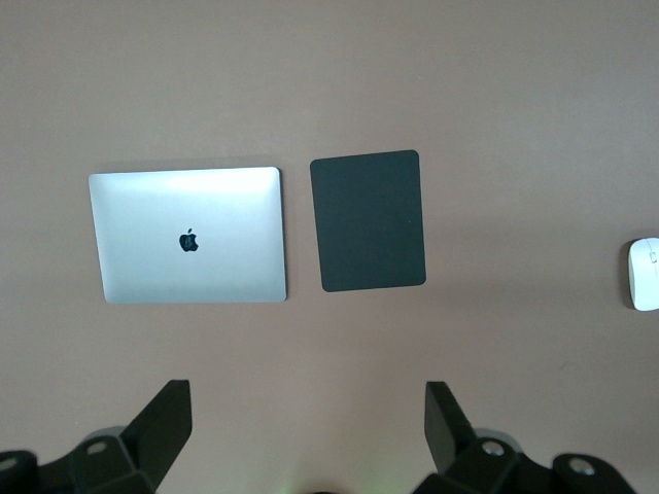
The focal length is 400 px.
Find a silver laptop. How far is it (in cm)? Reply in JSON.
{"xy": [193, 236], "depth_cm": 63.1}
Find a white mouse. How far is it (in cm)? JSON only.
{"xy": [644, 251], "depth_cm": 58.1}
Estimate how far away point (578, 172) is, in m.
0.59
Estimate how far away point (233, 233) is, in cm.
62.5
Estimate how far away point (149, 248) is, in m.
0.64
